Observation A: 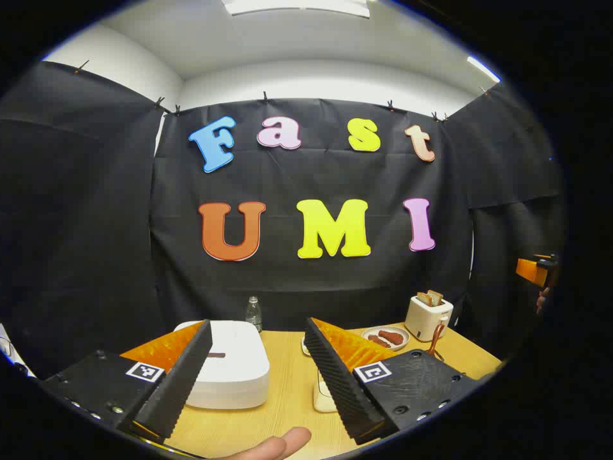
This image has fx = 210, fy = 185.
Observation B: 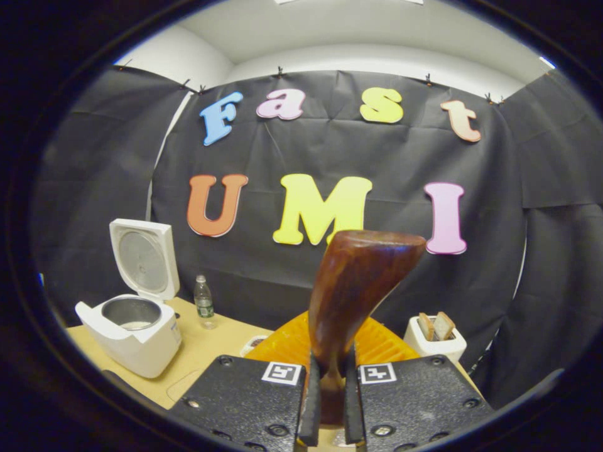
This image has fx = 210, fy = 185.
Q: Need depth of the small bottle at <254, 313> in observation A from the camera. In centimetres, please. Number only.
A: 65.9
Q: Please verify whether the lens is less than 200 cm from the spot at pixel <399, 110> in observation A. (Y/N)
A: Y.
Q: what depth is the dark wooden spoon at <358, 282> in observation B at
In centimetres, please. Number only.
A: 5.9
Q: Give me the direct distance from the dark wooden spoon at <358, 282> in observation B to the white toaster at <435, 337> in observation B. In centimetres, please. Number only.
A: 51.6
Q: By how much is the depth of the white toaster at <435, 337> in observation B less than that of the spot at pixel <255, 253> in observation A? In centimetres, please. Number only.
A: 54.4
